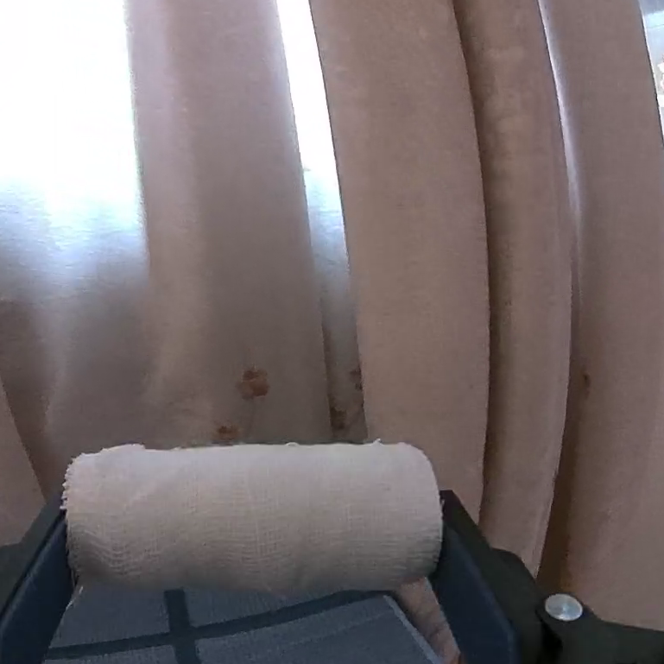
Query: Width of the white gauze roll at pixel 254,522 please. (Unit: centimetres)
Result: ~3.0 cm
